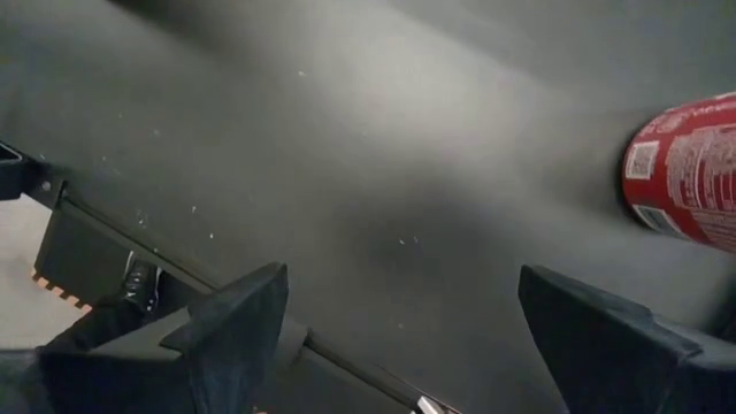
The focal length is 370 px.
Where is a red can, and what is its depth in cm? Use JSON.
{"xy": [681, 153], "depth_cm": 14.3}
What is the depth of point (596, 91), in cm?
18.8
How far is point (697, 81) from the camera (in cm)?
18.1
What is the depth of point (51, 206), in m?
0.243
